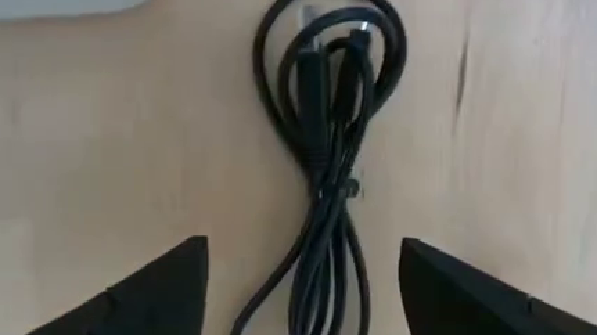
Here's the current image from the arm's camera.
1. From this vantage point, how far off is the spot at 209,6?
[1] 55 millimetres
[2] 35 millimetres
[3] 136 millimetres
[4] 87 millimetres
[3]
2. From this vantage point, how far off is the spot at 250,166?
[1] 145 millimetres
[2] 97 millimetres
[1]
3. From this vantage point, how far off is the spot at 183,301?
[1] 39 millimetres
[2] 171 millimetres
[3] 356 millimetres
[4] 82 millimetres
[4]
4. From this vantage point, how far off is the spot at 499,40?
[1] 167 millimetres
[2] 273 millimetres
[1]
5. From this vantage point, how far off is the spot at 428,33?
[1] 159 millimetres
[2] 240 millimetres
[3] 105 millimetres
[1]
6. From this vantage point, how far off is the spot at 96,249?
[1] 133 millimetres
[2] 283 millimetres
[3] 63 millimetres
[1]
